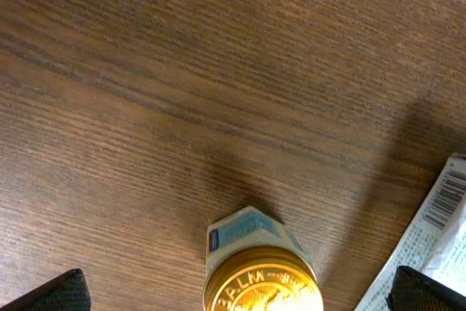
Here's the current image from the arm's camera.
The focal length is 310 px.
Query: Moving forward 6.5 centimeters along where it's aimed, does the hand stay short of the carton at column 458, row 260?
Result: no
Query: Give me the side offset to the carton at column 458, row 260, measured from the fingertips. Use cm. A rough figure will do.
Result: 9 centimeters right
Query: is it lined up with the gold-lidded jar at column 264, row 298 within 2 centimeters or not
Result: yes
